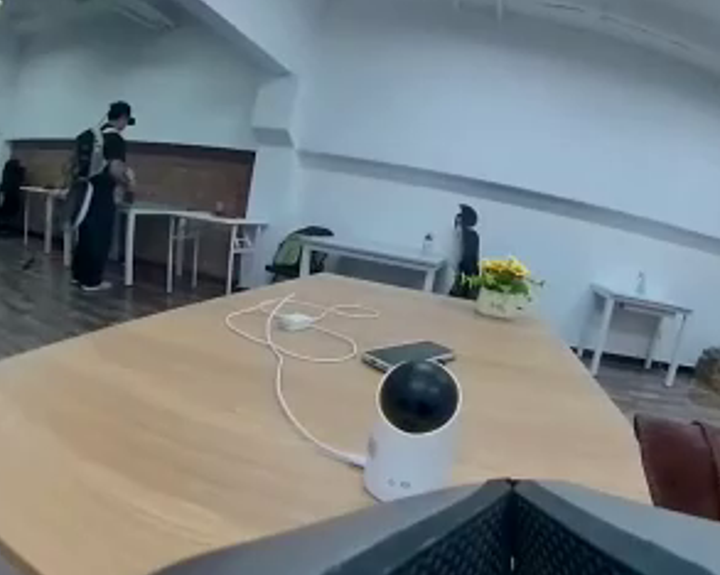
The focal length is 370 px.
From the lens, pixel (446,84) is about 10 ft away.
From the lens, pixel (271,237) is about 12 ft away.
From the lens, pixel (355,136) is about 11 ft away.
From the lens, pixel (605,219) is about 9 ft away.
From the lens, pixel (485,153) is about 10 ft away.
From the lens, pixel (465,104) is about 10 ft away.
Measured in 3D, the distance from pixel (271,237) to pixel (465,104) is 7 ft.
